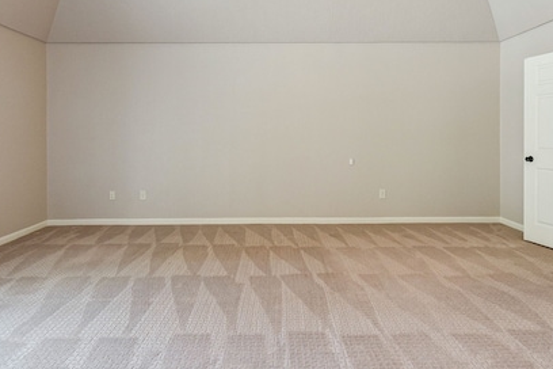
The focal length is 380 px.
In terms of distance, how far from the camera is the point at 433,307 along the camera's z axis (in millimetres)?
3103

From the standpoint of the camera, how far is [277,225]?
578 centimetres

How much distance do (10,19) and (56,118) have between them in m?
1.53

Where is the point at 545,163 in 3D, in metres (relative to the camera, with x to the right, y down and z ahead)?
(3.24, -0.26, 4.51)

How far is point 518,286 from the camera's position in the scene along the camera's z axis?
3.47 metres

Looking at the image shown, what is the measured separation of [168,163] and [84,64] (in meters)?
1.97

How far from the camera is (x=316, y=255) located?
4403 millimetres

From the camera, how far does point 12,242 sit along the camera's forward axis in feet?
16.6

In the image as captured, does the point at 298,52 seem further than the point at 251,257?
Yes

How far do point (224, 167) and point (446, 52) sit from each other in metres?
3.88

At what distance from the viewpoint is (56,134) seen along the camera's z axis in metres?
5.82

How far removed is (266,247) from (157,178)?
2.26 meters

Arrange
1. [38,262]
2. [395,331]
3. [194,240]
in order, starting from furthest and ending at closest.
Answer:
[194,240] → [38,262] → [395,331]

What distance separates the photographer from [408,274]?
381 cm

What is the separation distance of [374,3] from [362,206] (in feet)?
9.87

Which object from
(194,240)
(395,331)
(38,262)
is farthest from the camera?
(194,240)

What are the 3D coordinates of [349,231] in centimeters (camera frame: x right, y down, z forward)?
(103, 64, 546)

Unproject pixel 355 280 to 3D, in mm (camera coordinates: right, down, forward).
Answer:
(751, 883, 3674)

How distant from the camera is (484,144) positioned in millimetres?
5812

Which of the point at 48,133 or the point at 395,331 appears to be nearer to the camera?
the point at 395,331

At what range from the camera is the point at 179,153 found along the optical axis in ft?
19.4

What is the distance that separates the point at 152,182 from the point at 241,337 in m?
3.79
